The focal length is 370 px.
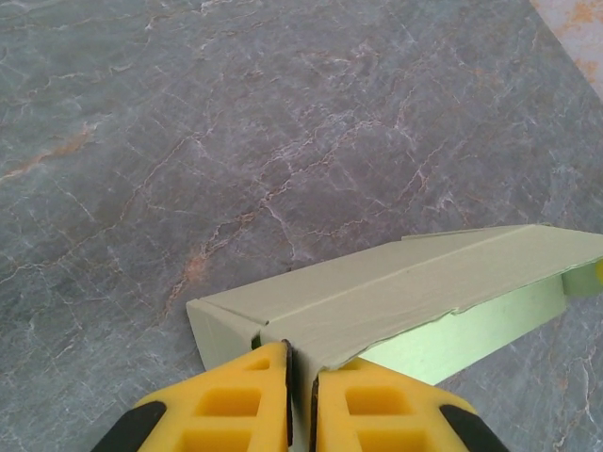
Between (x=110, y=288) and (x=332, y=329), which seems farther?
(x=110, y=288)

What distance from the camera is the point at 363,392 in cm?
7.1

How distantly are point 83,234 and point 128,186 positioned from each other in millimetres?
37

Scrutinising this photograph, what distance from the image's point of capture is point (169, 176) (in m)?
0.226

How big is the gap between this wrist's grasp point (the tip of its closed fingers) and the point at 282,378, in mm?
21

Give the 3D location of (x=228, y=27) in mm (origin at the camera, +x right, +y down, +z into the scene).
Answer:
(-53, -155, 287)

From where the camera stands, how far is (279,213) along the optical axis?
245 mm

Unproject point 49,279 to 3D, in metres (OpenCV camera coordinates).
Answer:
(-0.124, 0.026, 0.184)

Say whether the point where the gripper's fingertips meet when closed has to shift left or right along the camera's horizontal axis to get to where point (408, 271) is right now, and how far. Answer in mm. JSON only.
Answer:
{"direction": "right", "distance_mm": 36}

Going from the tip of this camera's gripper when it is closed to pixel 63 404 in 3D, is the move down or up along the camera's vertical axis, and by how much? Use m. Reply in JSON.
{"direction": "down", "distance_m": 0.047}

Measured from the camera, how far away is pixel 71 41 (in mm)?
234

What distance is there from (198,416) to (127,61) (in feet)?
0.822

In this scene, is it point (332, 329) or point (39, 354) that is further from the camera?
point (39, 354)

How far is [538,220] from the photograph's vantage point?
341 millimetres

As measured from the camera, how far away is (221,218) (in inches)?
9.01

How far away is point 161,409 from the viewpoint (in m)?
0.062

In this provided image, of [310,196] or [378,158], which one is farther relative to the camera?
[378,158]

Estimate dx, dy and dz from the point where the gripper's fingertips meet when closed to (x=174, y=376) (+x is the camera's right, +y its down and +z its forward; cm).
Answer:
(-6.4, 4.2, 9.5)

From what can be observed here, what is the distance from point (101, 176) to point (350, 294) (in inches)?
6.73

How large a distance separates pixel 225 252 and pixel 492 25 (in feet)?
1.445

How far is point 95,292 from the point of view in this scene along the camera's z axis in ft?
0.621

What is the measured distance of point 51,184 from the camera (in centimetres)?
20.0

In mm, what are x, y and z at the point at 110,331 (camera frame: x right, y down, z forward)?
(-94, 53, 185)

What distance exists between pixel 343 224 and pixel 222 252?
88 millimetres

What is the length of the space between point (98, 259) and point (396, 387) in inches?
6.95

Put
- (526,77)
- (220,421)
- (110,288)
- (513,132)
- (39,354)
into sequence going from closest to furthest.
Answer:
(220,421)
(39,354)
(110,288)
(513,132)
(526,77)

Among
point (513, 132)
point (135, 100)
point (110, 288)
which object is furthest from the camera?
point (513, 132)
